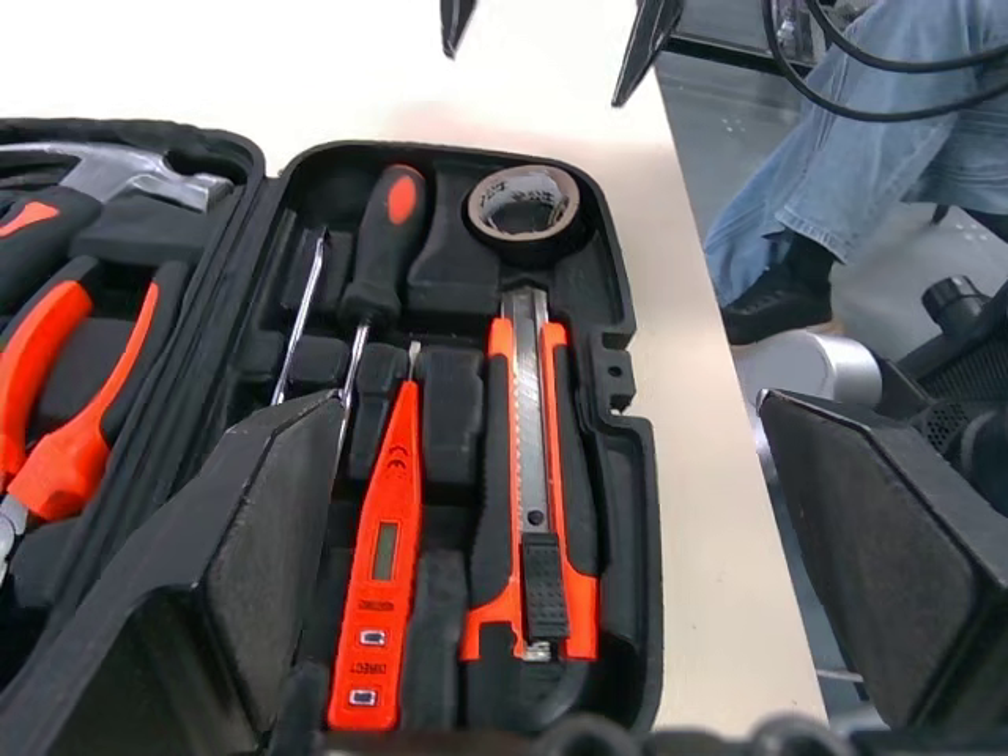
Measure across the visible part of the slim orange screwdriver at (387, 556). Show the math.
Physical size ≈ 1.8 cm
Opposite edges: (354, 552), (417, 560)
Size in the image = √((417 − 354)² + (560 − 552)²) = 64 px
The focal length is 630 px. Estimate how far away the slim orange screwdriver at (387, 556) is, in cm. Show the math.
Depth = focal length × physical size ÷ size in the image = 630 × 1.8 ÷ 64 = 17.7 cm
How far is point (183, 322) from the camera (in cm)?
21.0
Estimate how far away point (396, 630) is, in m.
0.162
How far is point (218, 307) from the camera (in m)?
0.217
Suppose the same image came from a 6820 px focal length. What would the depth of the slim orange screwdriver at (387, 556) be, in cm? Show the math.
Depth = focal length × physical size ÷ size in the image = 6820 × 1.8 ÷ 64 = 191.8 cm
